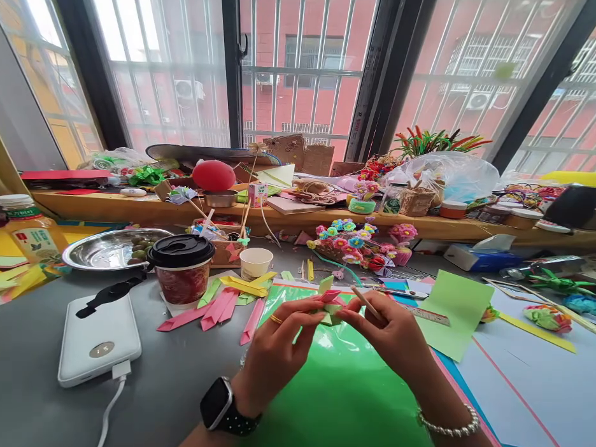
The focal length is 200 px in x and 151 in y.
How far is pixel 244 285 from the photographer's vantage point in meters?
0.379

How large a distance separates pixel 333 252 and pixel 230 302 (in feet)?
0.965

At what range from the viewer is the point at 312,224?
0.606 meters

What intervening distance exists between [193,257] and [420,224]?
56.0 cm

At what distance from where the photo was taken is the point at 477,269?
560mm

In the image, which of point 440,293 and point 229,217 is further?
point 229,217

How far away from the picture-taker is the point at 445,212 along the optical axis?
610 mm

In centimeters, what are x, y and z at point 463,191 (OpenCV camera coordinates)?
(47.2, -12.4, 58.4)

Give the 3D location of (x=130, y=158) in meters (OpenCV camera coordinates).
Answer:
(-0.794, -0.411, 0.931)

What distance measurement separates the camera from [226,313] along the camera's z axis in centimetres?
33.0

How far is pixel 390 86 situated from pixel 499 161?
0.755 metres

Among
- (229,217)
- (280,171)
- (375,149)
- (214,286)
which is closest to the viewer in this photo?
(214,286)

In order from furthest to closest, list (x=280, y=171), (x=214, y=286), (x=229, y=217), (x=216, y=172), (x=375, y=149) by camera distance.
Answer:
(x=375, y=149) > (x=280, y=171) > (x=229, y=217) > (x=216, y=172) > (x=214, y=286)

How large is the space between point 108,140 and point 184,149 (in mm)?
585

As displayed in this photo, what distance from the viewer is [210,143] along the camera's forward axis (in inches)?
44.83

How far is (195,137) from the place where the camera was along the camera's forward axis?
3.747ft

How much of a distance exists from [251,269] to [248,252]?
0.146ft

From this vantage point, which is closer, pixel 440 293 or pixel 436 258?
pixel 440 293

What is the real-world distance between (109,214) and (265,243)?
540mm

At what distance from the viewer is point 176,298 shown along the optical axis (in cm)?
31.3

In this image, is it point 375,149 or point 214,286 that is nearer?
point 214,286

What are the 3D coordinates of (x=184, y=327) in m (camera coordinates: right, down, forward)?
(-0.172, 0.209, 0.305)

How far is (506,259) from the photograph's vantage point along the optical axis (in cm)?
55.8
